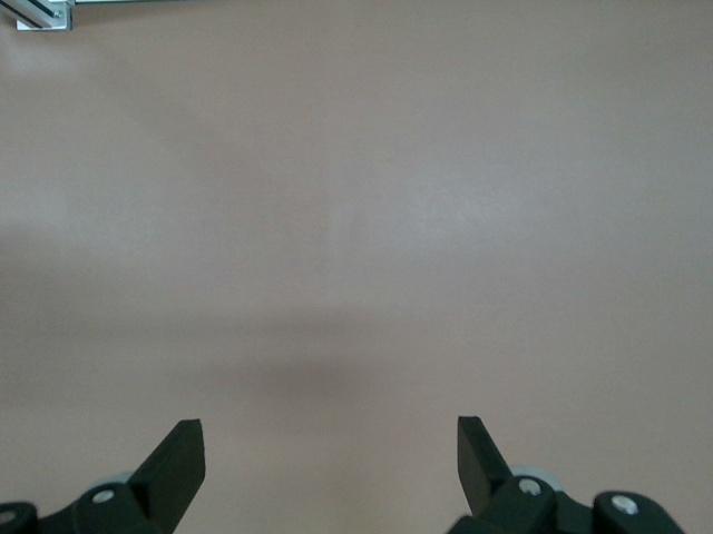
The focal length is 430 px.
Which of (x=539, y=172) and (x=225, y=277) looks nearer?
(x=539, y=172)

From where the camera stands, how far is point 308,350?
67.7 centimetres

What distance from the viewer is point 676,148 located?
622 millimetres

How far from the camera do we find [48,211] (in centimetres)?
69.7

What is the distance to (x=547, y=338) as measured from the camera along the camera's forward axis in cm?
64.9

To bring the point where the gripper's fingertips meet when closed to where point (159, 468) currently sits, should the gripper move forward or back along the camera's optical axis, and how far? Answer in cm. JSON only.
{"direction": "back", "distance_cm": 4.6}

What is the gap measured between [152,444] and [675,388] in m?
0.82

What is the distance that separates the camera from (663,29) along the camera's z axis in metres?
0.61

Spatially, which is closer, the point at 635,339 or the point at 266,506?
the point at 635,339

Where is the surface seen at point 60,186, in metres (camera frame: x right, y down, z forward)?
(-0.485, -0.134, 0.694)

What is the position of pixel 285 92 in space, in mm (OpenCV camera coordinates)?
(-113, -271, 661)

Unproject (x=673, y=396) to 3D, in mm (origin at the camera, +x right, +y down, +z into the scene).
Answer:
(471, 192, 639)

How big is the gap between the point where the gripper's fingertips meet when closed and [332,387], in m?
0.53

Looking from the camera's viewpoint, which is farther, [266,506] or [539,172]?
[266,506]

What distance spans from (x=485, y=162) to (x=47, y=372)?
784 millimetres

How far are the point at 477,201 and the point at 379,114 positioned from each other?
0.20m

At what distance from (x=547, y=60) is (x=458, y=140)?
0.17m

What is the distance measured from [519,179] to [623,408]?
38.1 cm

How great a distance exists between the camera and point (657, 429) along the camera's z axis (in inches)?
25.33

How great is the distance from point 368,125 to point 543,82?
0.27 meters

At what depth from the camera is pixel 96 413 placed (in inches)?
27.86

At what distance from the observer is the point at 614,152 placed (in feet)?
2.06

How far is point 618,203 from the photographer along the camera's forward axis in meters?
0.63

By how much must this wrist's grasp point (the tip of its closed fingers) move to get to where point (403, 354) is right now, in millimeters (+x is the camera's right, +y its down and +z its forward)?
(80, 73, 503)

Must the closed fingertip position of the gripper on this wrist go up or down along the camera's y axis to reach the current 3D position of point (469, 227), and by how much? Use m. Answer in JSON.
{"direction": "up", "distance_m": 0.122}
